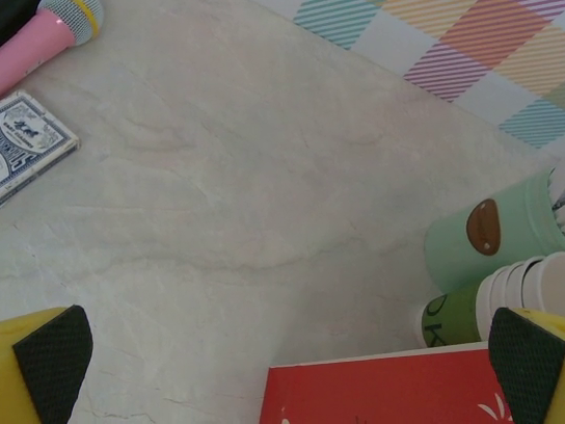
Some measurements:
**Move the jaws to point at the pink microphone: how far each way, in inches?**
left by 7.8; up by 1.6

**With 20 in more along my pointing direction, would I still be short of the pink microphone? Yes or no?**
no

